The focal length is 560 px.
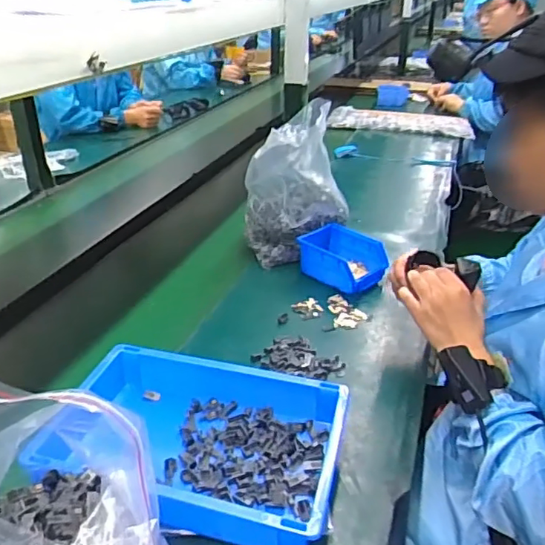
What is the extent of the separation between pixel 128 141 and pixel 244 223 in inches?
45.39

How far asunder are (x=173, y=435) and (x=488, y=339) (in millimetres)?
397

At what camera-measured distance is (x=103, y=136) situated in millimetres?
2165

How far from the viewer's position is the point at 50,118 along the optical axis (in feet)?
6.996

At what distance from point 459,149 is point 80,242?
1378mm

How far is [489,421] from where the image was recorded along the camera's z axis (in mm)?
594

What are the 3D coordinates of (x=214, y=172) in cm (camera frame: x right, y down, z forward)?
(-16.9, -29.4, 164.2)

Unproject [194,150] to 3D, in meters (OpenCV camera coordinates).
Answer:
(-0.281, -0.438, 2.001)

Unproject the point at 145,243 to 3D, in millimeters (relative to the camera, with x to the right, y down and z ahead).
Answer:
(-368, -83, 1622)

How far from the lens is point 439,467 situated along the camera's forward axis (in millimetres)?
756

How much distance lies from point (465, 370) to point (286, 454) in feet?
0.723

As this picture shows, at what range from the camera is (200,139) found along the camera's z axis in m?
2.104

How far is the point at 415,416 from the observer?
2.377 ft

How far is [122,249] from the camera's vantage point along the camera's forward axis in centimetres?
160.3

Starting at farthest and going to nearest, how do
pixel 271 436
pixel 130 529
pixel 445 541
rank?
pixel 445 541, pixel 271 436, pixel 130 529

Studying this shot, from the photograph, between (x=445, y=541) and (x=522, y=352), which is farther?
(x=445, y=541)

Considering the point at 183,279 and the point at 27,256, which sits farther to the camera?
the point at 27,256

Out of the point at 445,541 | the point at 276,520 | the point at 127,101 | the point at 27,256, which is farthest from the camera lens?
the point at 127,101

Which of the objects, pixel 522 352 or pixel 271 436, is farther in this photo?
pixel 271 436

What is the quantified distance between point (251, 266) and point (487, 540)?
2.004 feet

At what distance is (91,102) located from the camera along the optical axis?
2.200 metres

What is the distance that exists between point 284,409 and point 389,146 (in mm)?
2095

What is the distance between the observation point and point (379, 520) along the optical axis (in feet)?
1.931
